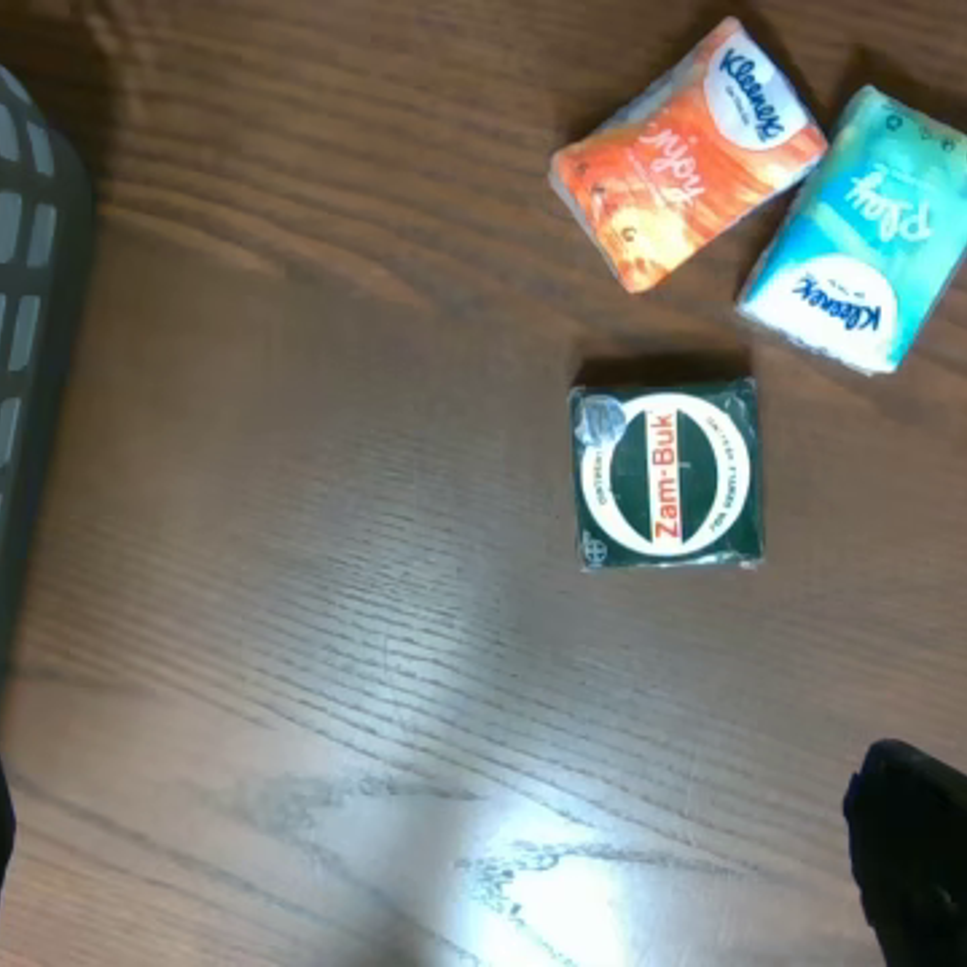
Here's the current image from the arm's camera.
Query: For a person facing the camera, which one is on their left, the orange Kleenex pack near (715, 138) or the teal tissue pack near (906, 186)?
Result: The teal tissue pack.
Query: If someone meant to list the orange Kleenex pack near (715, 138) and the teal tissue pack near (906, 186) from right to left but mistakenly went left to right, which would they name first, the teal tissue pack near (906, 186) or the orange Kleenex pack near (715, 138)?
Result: The orange Kleenex pack.
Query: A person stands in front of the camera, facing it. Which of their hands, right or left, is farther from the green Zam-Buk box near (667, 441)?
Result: Right.
